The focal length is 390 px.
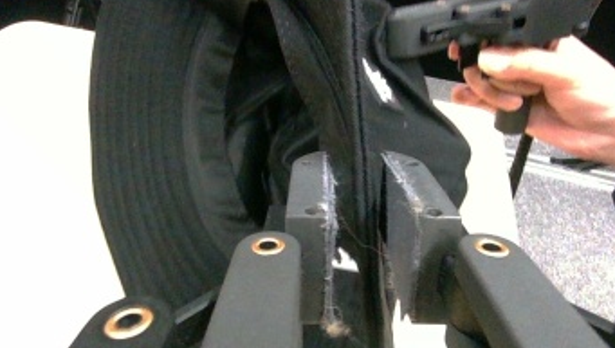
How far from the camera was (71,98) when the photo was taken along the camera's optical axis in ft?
1.309

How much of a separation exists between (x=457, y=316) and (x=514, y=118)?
0.850 feet

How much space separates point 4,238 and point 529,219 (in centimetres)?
127.4

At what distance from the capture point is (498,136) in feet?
1.316

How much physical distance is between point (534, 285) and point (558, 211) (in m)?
1.380

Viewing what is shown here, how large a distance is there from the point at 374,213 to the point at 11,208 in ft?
1.049

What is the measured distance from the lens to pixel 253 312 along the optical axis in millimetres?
55

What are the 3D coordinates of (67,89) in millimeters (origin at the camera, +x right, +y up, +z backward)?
(-248, 88, -409)

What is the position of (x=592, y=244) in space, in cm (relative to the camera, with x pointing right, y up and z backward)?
(84.7, -20.9, -113.2)

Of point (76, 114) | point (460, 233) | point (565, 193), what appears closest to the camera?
point (460, 233)

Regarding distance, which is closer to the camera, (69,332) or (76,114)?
(69,332)

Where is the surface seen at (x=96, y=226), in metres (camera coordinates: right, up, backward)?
(-0.157, -0.039, -0.298)

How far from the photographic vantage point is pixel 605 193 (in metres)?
1.273

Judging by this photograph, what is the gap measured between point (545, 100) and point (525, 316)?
0.905ft

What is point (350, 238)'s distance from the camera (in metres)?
0.098

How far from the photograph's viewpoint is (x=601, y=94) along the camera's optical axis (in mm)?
249

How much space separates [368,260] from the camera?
97 millimetres

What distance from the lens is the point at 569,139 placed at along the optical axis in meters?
0.283

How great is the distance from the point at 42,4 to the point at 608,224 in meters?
1.962

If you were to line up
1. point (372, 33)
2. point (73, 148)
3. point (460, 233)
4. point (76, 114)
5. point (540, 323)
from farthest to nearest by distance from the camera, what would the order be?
point (76, 114), point (73, 148), point (372, 33), point (460, 233), point (540, 323)

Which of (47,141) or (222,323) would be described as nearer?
(222,323)

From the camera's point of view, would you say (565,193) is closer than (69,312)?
No

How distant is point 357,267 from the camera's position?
0.097m
